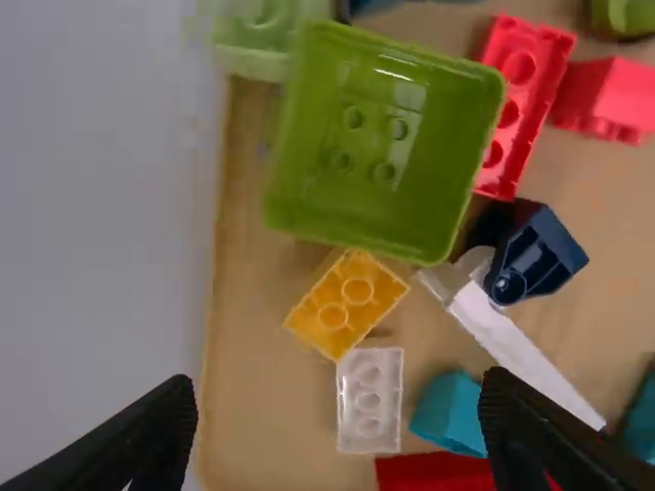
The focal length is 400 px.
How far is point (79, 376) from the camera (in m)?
0.211
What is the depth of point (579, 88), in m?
0.145
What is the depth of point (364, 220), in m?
0.150
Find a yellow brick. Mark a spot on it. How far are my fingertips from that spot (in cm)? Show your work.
Where the fingertips would meet: at (338, 394), depth ≈ 9.5 cm
Yellow brick: at (349, 303), depth ≈ 16.8 cm
Forward = object depth - fingertip depth = 16.8 - 9.5 = 7.3 cm
Right of the fingertips ≈ 0.5 cm
Down from the fingertips ≈ -1.2 cm
Total distance = √(forward² + right² + down²) = √(7.3² + 0.5² + (-1.2)²) = 7.4 cm
